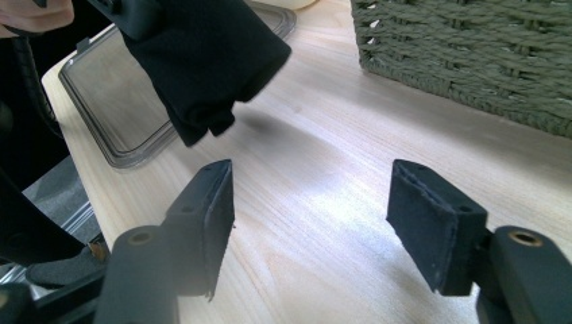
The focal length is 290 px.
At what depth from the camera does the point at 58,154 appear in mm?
1238

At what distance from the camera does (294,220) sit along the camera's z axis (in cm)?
15.4

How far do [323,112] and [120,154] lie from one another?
0.161m

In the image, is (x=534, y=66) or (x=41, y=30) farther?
(x=41, y=30)

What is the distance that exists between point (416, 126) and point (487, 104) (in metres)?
0.035

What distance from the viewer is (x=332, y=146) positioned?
0.566 feet

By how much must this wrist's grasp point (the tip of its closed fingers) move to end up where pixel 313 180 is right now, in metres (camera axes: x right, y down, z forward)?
(0.007, 0.004, 0.052)

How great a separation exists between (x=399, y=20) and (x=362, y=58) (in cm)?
4.2

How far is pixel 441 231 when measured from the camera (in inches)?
2.79

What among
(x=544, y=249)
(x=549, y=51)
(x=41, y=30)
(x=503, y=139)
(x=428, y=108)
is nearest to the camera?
(x=544, y=249)

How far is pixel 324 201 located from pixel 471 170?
7.1 centimetres

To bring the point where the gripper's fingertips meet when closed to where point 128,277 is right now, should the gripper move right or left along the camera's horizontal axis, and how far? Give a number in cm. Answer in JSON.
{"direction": "left", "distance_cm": 3.9}

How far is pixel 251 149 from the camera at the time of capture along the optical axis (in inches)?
7.63

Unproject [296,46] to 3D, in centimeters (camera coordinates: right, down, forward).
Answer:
(0.9, -9.5, 24.3)

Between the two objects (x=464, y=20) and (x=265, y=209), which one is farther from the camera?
(x=265, y=209)

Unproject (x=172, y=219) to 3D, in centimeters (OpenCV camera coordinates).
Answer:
(-2.7, 1.4, 7.0)

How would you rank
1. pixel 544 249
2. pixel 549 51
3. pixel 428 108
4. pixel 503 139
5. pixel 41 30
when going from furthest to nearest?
1. pixel 41 30
2. pixel 428 108
3. pixel 503 139
4. pixel 549 51
5. pixel 544 249

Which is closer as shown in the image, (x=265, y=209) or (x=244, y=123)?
(x=265, y=209)

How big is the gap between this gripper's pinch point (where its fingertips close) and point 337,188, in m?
0.048

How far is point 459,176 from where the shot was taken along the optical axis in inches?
5.41

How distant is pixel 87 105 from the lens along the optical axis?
0.998 ft

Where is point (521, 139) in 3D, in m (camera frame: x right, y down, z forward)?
(0.111, -0.010, 0.137)

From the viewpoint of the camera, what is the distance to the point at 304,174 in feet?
0.551

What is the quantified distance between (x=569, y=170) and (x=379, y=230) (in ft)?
0.270

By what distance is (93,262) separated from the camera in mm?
274

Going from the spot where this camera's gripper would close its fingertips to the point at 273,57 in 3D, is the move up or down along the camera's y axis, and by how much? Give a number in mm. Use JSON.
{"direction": "up", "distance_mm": 55}

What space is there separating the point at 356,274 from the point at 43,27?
9.92 inches
